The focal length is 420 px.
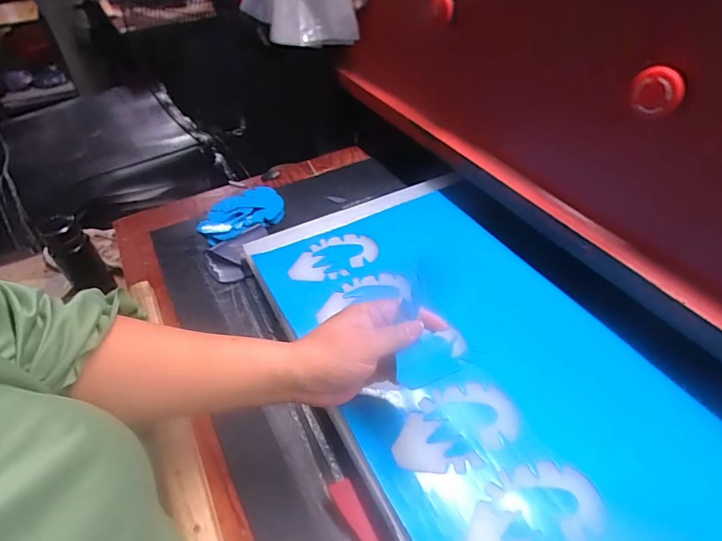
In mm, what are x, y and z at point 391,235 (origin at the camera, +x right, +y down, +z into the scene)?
(42, -49, 599)

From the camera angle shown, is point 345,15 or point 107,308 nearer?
point 107,308

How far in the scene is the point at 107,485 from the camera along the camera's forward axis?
21.8 cm

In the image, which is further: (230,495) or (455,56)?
(455,56)

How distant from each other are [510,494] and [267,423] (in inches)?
9.36

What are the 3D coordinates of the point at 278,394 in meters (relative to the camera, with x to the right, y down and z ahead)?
(-0.067, 0.099, 0.333)

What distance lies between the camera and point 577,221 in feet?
1.559

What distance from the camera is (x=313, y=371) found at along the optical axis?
322 millimetres

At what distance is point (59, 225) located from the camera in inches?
29.66

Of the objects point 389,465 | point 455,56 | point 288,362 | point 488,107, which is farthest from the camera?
point 488,107

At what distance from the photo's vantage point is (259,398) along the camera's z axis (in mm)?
334

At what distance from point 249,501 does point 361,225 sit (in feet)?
1.207

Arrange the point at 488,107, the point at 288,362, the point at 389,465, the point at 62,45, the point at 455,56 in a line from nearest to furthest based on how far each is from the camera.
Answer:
the point at 288,362
the point at 389,465
the point at 455,56
the point at 488,107
the point at 62,45

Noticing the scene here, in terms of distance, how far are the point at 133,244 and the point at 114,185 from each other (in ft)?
2.428

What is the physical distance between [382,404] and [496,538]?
0.138 metres

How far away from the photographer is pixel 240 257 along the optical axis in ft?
1.935

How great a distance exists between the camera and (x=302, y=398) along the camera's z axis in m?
0.338

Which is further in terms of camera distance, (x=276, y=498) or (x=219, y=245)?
(x=219, y=245)

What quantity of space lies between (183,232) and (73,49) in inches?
84.15

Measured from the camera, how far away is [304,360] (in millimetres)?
324

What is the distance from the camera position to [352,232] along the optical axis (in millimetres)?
593

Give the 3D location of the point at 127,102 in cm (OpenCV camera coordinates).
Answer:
(-89.4, -64.1, 156.6)

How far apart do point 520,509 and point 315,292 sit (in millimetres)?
303
